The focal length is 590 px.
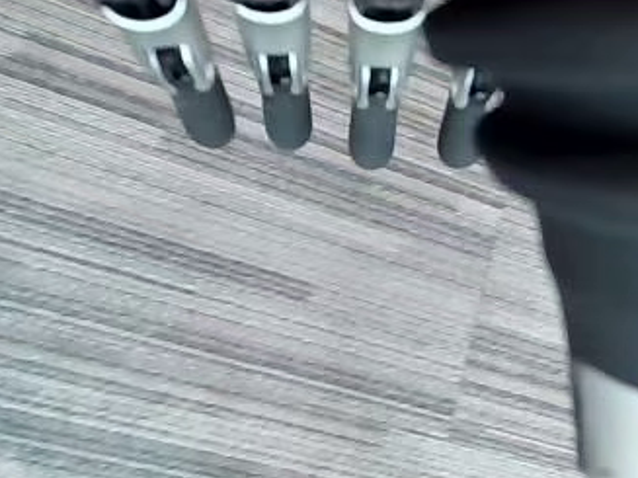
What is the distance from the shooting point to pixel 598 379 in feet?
0.36

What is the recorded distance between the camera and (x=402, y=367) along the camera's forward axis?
0.60 metres

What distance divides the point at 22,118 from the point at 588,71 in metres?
0.58

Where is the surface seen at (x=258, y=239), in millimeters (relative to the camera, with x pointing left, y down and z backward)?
(59, 1, -590)

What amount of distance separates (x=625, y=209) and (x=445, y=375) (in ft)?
1.79

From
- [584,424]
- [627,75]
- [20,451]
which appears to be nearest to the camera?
[627,75]

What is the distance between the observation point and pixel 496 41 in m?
0.09

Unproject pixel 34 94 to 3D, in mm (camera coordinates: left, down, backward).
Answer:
(259, -131, -574)

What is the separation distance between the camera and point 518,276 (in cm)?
63.6

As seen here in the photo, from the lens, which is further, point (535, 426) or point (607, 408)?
point (535, 426)

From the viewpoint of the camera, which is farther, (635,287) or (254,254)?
(254,254)

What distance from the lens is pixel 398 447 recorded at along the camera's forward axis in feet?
1.92

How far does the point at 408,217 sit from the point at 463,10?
21.13 inches

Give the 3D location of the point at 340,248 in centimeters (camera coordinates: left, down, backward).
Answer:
(-2.3, 1.0, -60.3)

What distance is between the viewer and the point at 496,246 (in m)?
0.64

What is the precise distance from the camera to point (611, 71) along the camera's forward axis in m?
0.07

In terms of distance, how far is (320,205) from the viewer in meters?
0.61

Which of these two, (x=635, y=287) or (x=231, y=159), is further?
(x=231, y=159)

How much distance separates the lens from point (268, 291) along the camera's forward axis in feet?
1.92

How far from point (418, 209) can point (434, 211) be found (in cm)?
1.8

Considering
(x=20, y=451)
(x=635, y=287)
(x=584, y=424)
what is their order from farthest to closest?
(x=20, y=451)
(x=584, y=424)
(x=635, y=287)

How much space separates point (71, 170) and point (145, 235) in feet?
0.29
